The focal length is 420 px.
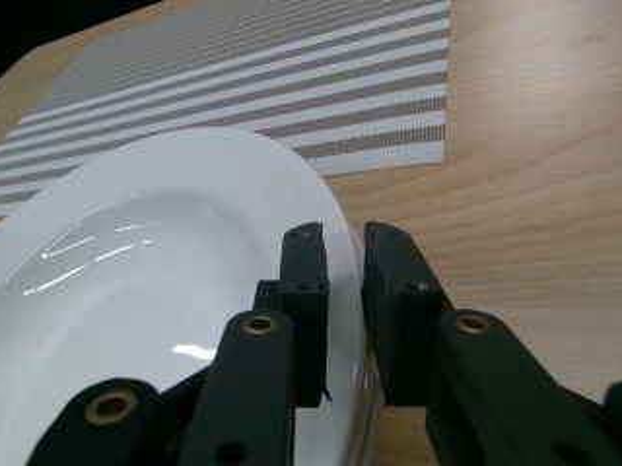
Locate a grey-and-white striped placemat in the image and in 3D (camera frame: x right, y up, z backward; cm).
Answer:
(269, 80), at (-3.0, 11.0, -30.4)

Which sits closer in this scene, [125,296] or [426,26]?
[125,296]

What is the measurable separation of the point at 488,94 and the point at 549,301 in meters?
0.117

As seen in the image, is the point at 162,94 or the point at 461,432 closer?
the point at 461,432

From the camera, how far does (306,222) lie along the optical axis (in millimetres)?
119

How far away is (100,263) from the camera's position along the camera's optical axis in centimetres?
19.2

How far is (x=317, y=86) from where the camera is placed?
27.5 cm

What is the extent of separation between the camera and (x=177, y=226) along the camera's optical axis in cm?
18.2

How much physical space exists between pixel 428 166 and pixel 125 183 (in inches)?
5.51

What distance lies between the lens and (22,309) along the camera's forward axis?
0.187 metres

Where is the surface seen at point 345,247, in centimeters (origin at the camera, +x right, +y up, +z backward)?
(0.8, -0.3, -10.0)

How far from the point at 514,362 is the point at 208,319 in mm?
125

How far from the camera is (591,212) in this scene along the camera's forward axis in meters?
0.155

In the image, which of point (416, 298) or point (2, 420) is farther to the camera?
point (2, 420)

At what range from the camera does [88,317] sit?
7.33 inches

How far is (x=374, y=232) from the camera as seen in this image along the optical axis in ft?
0.323

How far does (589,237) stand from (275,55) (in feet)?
0.841

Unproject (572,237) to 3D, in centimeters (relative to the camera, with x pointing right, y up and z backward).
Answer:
(9.5, -0.2, -15.3)
